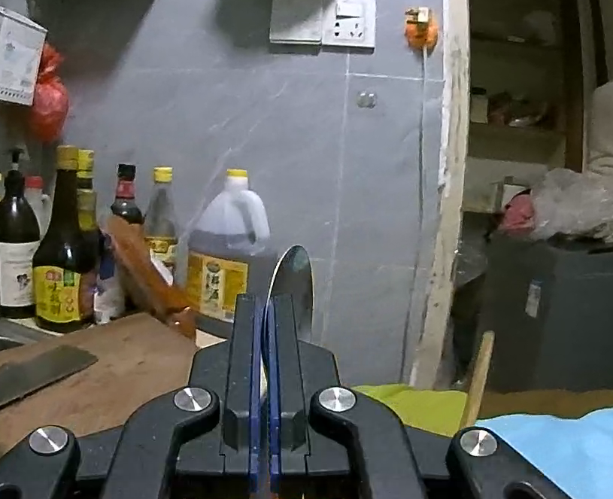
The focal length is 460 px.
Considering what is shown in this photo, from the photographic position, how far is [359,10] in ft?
2.19

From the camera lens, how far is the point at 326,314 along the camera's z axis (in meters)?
0.76

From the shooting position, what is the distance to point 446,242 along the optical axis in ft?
2.38

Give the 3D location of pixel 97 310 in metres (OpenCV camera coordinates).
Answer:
(-0.304, 0.097, 0.629)

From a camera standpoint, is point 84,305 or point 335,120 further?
point 335,120

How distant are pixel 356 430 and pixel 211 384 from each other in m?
0.03

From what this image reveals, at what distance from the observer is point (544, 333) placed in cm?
106.1

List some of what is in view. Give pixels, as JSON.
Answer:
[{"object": "metal spoon", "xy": [292, 275]}]

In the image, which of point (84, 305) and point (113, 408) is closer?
point (113, 408)

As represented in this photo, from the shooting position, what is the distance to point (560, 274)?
103.5cm

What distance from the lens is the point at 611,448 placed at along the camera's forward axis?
36.4cm

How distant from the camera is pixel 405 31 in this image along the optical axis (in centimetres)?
66.8

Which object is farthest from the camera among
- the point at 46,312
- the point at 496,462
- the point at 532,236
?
the point at 532,236

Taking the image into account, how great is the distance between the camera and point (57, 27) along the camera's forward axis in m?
0.74

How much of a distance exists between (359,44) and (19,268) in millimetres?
630

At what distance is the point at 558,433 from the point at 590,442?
0.125 ft

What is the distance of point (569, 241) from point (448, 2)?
784mm

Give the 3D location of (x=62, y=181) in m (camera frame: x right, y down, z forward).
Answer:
(-0.342, -0.089, 0.581)
